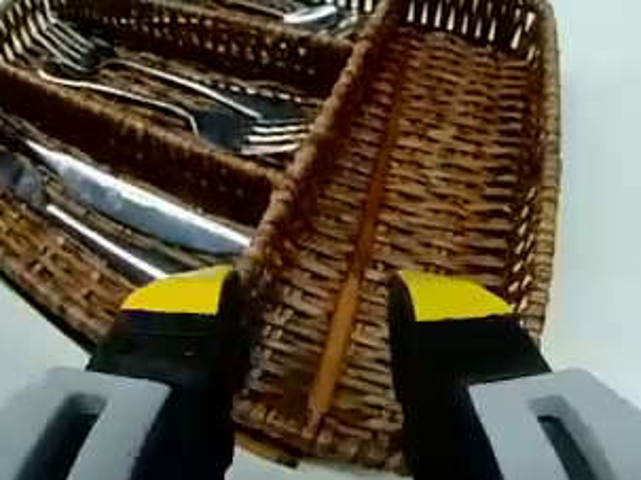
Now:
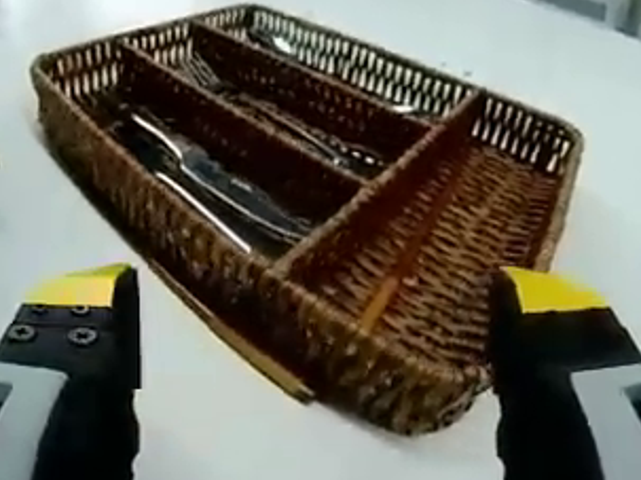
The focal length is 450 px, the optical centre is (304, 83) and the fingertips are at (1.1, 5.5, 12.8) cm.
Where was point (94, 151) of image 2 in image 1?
out of view
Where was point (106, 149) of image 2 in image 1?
out of view
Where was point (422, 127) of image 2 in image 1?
[340, 51]
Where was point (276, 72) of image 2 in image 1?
[146, 19]
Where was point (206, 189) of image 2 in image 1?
[100, 214]
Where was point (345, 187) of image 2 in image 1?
[255, 184]
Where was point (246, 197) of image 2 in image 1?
[146, 215]
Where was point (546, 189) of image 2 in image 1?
[517, 76]
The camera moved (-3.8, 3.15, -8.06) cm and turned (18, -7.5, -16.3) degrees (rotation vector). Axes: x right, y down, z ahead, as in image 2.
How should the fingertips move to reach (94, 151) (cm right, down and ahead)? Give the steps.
Same point in image 1: out of view, so can't triangulate
Depth by eye ≈ 23.7 cm
Right of the camera ≈ -12.2 cm
Down from the camera ≈ 3.9 cm
Offset = (right, down, depth) − fingertips = (-12.2, 3.9, 23.7) − (1.1, 5.5, 12.8) = (-13.3, -1.6, 10.9) cm
Between the fingers? no
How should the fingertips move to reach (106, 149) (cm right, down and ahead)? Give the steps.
Same point in image 1: out of view, so can't triangulate
Depth by eye ≈ 22.5 cm
Right of the camera ≈ -10.7 cm
Down from the camera ≈ 3.6 cm
Offset = (right, down, depth) − fingertips = (-10.7, 3.6, 22.5) − (1.1, 5.5, 12.8) = (-11.8, -1.9, 9.7) cm
Between the fingers? no
